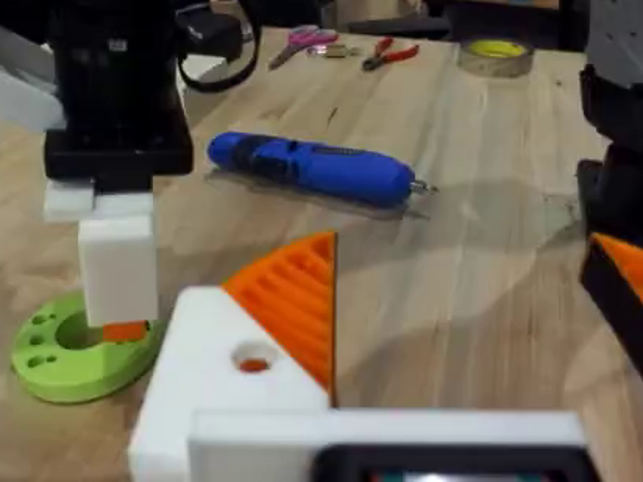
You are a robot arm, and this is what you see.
* **the yellow tape roll at (492, 58) distance from lens:** 794 mm.
* **the blue screwdriver at (353, 175) len:** 219 mm.
* **sensor-to-blue screwdriver at (353, 175) distance:** 502 mm.
* **the blue screwdriver at (353, 175) width estimate:** 42 mm.
